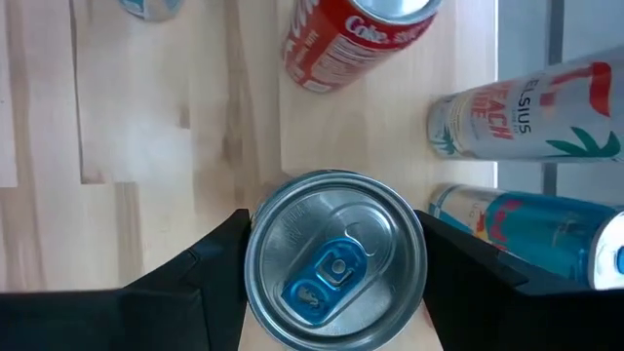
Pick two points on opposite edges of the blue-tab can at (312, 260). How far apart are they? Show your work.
Physical span ≈ 5.0 cm
Edges: (246, 260), (425, 260)
Span in the image = 425 - 246 = 179 px
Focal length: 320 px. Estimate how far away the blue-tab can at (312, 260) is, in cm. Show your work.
Distance = focal length * physical span / span in the image = 320 * 5.0 / 179 = 8.9 cm
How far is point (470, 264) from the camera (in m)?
0.070
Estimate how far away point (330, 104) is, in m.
0.252
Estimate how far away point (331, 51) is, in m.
0.161
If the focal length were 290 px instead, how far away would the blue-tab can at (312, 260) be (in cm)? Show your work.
Distance = focal length * physical span / span in the image = 290 * 5.0 / 179 = 8.1 cm
